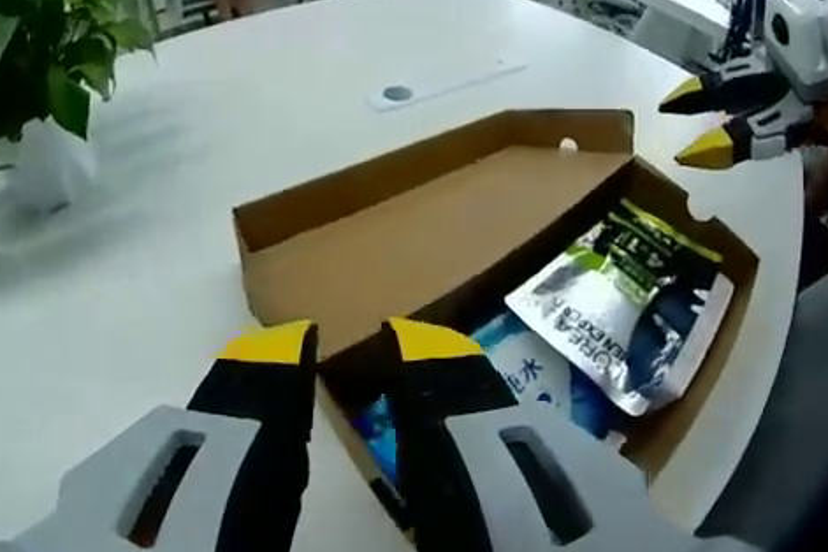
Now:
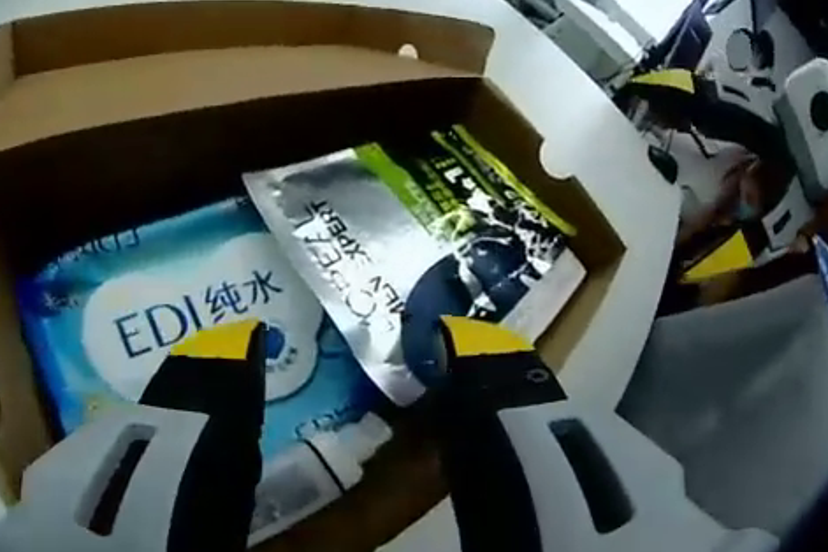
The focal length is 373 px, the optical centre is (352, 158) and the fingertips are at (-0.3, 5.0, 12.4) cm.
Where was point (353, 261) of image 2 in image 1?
[591, 334]
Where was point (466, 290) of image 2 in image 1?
[660, 331]
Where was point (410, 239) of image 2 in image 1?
[619, 307]
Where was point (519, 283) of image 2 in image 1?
[691, 313]
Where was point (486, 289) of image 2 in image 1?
[671, 325]
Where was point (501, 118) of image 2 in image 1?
[655, 186]
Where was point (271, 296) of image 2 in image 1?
[537, 373]
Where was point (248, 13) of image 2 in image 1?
[434, 150]
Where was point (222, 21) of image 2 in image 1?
[414, 163]
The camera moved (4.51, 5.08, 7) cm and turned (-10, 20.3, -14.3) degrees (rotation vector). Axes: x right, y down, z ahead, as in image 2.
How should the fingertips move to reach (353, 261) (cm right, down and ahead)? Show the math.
Match in image 1: (591, 334)
Lens distortion: too large to triangulate
Depth ≈ 14.6 cm
Right of the camera = (x − centre x) × depth ÷ focal length = (353 − 352) × 14.6 ÷ 373 = 0.0 cm
Down from the camera = (y − centre y) × depth ÷ focal length = (261 − 158) × 14.6 ÷ 373 = 4.0 cm
Offset = (right, down, depth) − fingertips = (0.0, 4.0, 14.6) − (-0.3, 5.0, 12.4) = (0.3, -1.0, 2.2) cm
Between the fingers? no
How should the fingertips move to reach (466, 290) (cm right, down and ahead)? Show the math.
Match in image 1: (660, 331)
Lens distortion: too large to triangulate
Depth ≈ 15.1 cm
Right of the camera ≈ 5.0 cm
Down from the camera ≈ 5.8 cm
Offset = (right, down, depth) − fingertips = (5.0, 5.8, 15.1) − (-0.3, 5.0, 12.4) = (5.3, 0.8, 2.7) cm
Between the fingers? no
